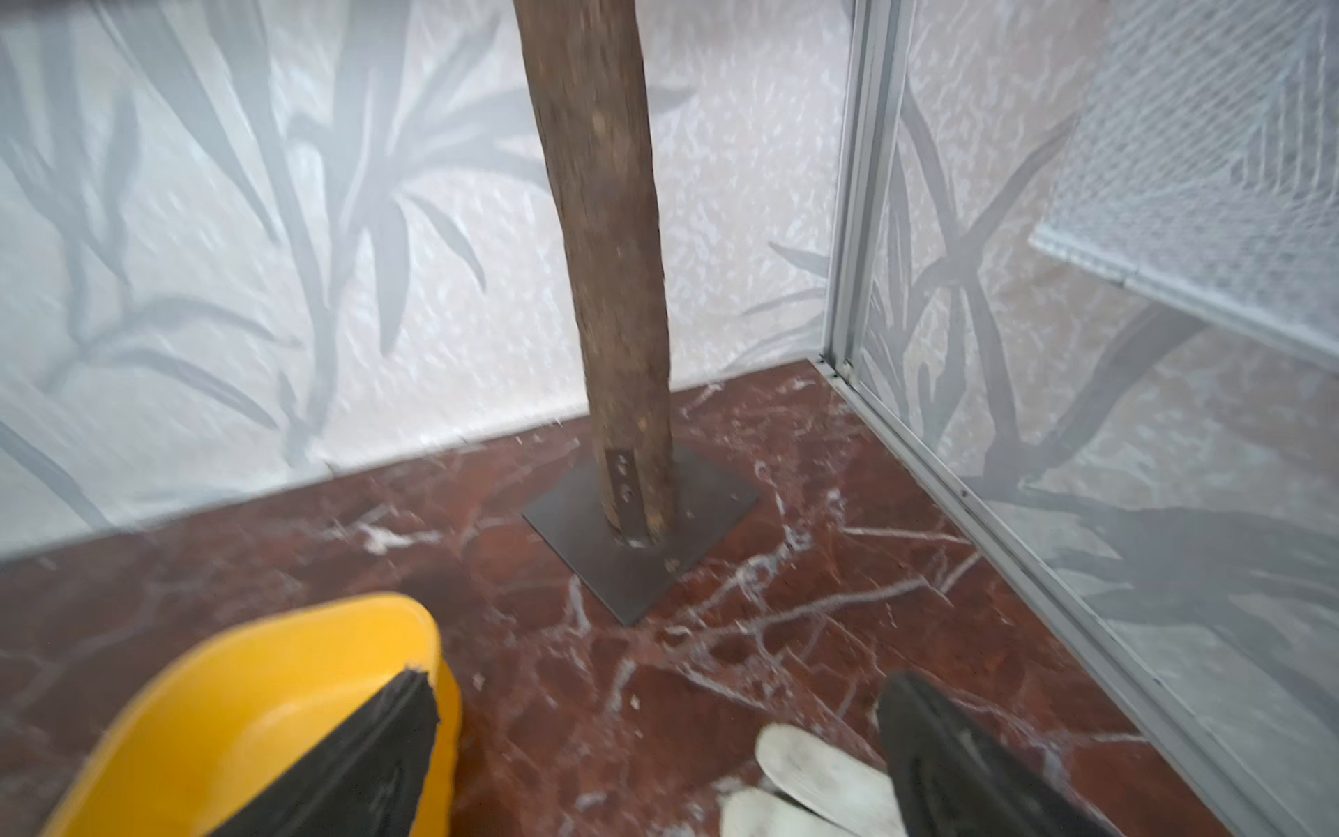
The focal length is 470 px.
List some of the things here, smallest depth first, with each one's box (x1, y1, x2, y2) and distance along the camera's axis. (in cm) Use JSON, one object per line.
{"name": "wooden post", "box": [514, 0, 676, 540], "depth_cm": 20.1}
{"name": "yellow plastic tub", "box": [43, 594, 461, 837], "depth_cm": 27.2}

